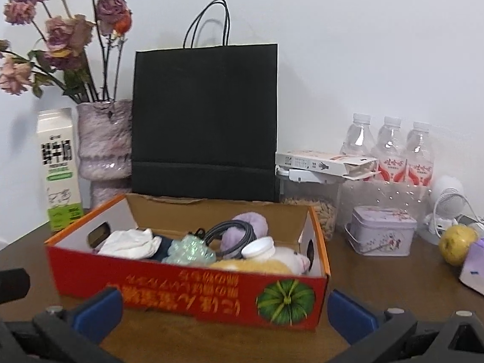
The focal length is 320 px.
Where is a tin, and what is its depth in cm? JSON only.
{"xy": [382, 229], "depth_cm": 46.3}
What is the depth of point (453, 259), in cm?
40.9
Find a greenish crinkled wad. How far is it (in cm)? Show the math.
Pixel: (188, 249)
Endpoints: (169, 248), (214, 252)
Span in pixels = √((214 − 169)² + (252 − 248)²) = 45 px
Physical span ≈ 5.5 cm
Distance from the camera = focal length × physical span / span in pixels = 320 × 5.5 / 45 = 39.1 cm
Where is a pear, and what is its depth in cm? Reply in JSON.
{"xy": [459, 243], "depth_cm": 40.2}
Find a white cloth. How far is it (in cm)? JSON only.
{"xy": [132, 243], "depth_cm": 37.1}
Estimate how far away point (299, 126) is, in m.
0.574
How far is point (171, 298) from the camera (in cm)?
32.6
